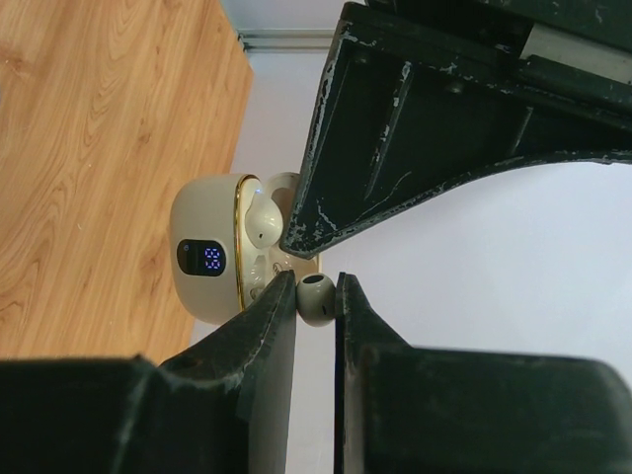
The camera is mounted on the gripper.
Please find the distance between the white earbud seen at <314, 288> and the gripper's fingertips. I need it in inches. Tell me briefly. My estimate: 0.5 inches.
